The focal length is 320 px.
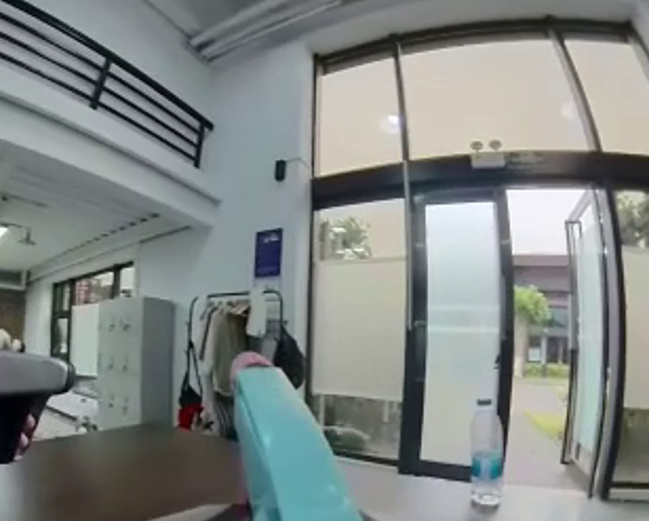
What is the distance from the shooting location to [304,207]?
2970 mm

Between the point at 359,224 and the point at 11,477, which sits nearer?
the point at 11,477

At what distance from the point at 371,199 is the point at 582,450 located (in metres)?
2.84

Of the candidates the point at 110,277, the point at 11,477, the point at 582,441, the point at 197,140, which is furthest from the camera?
the point at 110,277

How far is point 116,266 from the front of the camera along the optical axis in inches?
162.27

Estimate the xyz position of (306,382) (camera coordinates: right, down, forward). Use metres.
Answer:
(-0.153, 1.083, 2.692)

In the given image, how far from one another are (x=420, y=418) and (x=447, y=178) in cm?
196.0

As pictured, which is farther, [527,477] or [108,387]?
[108,387]

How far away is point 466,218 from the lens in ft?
8.46

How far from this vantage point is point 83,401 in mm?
3461

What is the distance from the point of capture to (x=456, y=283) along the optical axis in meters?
2.47

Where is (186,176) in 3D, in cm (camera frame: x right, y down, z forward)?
(-123.4, -81.6, 284.6)

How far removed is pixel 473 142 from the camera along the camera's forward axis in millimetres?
2606

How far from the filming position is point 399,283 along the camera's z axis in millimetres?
2640

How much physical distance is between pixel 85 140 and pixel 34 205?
5.225 feet

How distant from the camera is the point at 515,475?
2057mm

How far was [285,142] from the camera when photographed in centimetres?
312.0

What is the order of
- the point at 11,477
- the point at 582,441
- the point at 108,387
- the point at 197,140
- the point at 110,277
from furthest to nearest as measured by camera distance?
the point at 110,277 → the point at 197,140 → the point at 108,387 → the point at 582,441 → the point at 11,477

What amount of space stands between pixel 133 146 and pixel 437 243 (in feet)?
8.30

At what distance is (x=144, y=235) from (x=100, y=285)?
5.211 feet

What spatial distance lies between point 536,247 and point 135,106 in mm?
3676

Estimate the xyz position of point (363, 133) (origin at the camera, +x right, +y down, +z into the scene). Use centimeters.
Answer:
(37.4, -121.8, 312.5)
